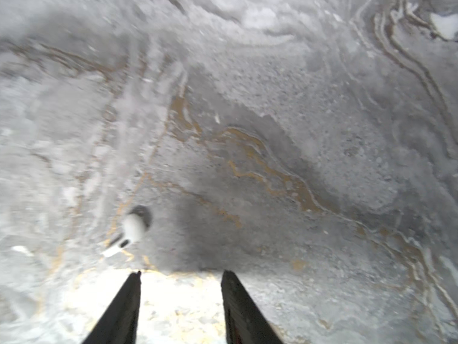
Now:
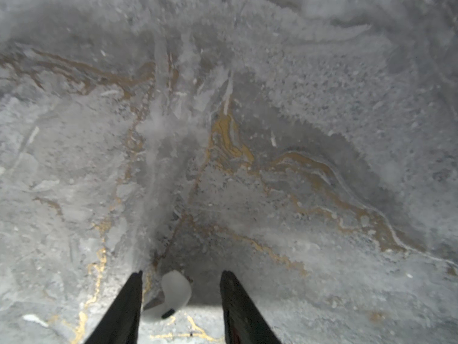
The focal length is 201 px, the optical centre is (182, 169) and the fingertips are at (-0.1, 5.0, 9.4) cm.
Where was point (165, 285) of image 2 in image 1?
[126, 228]
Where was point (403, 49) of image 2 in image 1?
[319, 53]
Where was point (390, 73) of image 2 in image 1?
[309, 71]
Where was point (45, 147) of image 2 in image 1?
[42, 115]
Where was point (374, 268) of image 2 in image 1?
[297, 224]
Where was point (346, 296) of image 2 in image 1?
[273, 246]
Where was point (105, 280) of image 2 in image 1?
[79, 221]
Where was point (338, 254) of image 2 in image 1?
[267, 211]
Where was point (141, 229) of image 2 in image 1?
[110, 182]
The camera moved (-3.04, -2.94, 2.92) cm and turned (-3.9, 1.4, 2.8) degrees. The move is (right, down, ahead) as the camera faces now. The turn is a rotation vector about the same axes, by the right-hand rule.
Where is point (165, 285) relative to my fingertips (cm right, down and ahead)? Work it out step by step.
In image 1: (126, 228)
Lens distortion: small
Corrected for the turn = (126, 228) rotated by (3.9, -1.4, -2.8) degrees = (124, 216)
Shift in y = 216 - 285 = -69 px
Pixels from centre = 216 - 169 = 47 px
Depth = (focal length * move down - pixels from centre * move ahead) / shift = (201 * (-2.94) - 47 * 2.92) / (-69) = (-590.94 - 137.24) / (-69) = -728.18 / (-69) = 10.6 cm
Right of the camera ≈ -0.9 cm
Down from the camera ≈ 5.7 cm
Offset = (right, down, depth) - fingertips = (-0.9, 5.7, 10.6) - (-0.1, 5.0, 9.4) = (-0.8, 0.7, 1.2) cm
If I closed now, would that point be between the fingertips? maybe
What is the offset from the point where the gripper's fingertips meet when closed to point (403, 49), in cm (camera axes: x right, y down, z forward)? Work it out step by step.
In image 1: (319, 53)
Lens distortion: small
Corrected for the turn = (319, 53) rotated by (3.9, -1.4, -2.8) degrees = (311, 29)
Shift in x = 311 - 403 = -92 px
Pixels from centre = 311 - 182 = 129 px
Depth = (focal length * move right - pixels from centre * move ahead) / shift = (201 * (-3.04) - 129 * 2.92) / (-92) = (-611.04 - 376.68) / (-92) = -987.72 / (-92) = 10.7 cm
Right of the camera ≈ 11.8 cm
Down from the camera ≈ -6.0 cm
Offset = (right, down, depth) - fingertips = (11.8, -6.0, 10.7) - (-0.1, 5.0, 9.4) = (11.9, -11.0, 1.3) cm
If I closed now, would that point be between the fingertips? no
